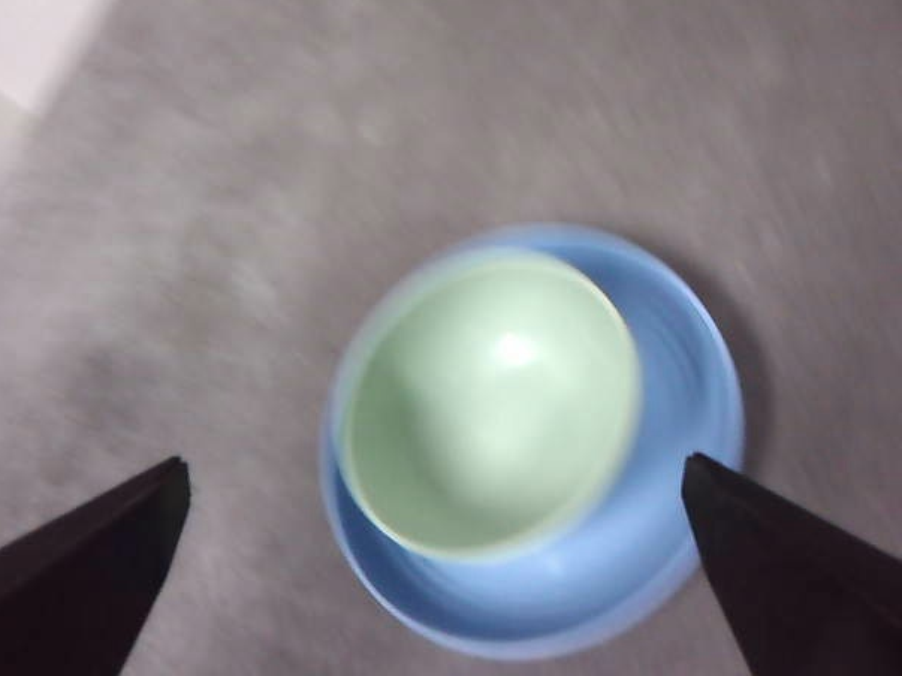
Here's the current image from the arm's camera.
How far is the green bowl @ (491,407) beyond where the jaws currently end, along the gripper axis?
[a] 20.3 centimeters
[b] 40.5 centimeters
[a]

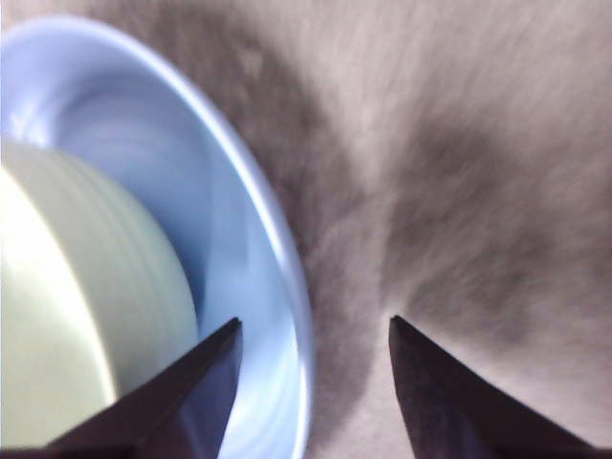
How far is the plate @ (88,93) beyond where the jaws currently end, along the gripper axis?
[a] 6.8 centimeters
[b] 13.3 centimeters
[a]

